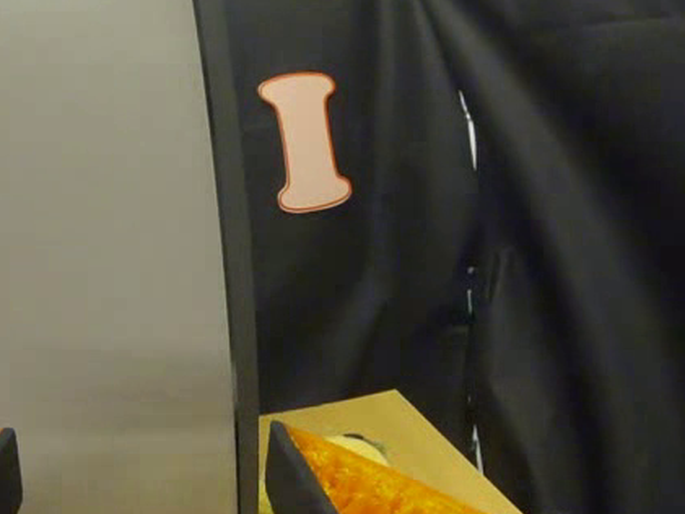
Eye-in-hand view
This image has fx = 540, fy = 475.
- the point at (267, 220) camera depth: 39.6in
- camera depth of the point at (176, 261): 11.6in
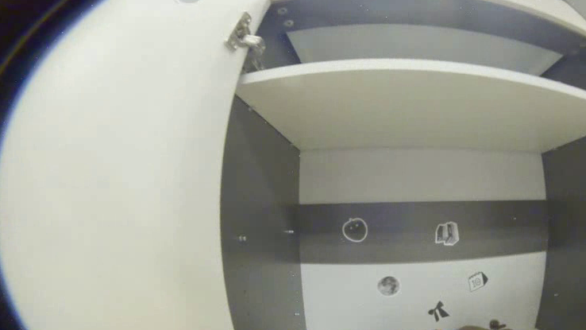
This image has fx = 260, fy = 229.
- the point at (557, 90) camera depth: 5.7in
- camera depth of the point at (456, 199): 13.0in
